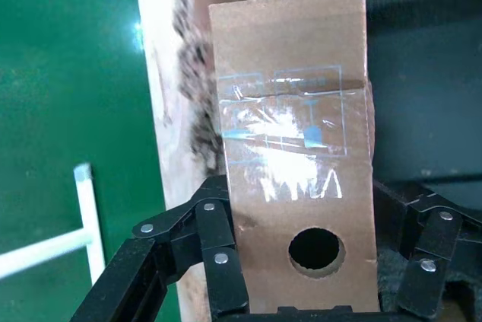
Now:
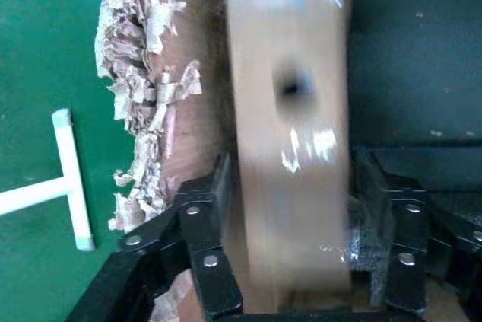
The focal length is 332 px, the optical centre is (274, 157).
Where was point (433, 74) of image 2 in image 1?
[418, 123]
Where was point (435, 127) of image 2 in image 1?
[424, 167]
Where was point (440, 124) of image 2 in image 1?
[429, 164]
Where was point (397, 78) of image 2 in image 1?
[389, 128]
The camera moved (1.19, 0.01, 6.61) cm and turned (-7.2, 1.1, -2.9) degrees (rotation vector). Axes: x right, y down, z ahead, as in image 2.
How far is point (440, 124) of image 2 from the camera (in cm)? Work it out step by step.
In image 1: (429, 164)
Lens distortion: small
With the camera's turn undone = (429, 164) rotated by (7.2, -1.1, 2.9) degrees = (422, 130)
Shift in x = 422 - 440 = -18 px
Pixels from centre = 422 - 274 = 148 px
Depth = (focal length * move right - pixels from centre * move ahead) / shift = (332 * 1.19 - 148 * 6.61) / (-18) = (395.08 - 978.28) / (-18) = -583.2 / (-18) = 32.4 cm
